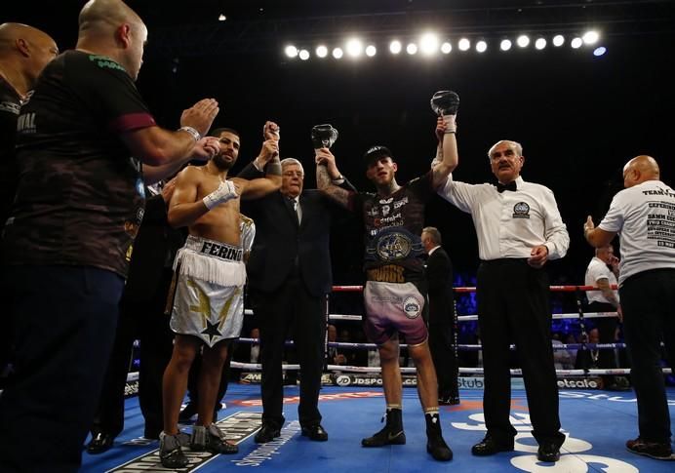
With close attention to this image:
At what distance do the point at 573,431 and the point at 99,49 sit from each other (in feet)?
9.74

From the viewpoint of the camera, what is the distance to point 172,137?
1.12 m

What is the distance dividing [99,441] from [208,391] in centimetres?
59

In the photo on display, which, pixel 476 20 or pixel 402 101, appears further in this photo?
pixel 402 101

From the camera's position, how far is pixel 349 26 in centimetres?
661

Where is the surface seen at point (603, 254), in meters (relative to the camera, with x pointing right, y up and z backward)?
(2.21, -0.15, -3.67)

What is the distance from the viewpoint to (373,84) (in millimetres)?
7980

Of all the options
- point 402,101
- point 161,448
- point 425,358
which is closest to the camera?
point 161,448

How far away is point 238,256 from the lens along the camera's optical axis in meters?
2.31

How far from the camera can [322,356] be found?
264 cm

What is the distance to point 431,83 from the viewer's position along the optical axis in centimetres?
782

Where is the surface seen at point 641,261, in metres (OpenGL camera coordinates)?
(1.57, -0.13, -2.28)

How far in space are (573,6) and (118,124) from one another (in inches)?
273

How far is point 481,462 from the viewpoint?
1954mm

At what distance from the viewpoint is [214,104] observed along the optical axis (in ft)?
4.59

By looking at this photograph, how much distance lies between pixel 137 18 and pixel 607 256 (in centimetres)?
378

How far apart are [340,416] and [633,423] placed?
1886mm

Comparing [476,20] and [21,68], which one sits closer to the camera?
[21,68]

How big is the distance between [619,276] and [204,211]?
7.29 feet

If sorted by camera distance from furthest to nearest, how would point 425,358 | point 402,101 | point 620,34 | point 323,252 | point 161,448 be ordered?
point 402,101 > point 620,34 > point 323,252 > point 425,358 > point 161,448

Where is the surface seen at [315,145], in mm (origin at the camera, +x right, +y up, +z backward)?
(-138, 572, -2779)

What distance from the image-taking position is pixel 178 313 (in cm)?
209
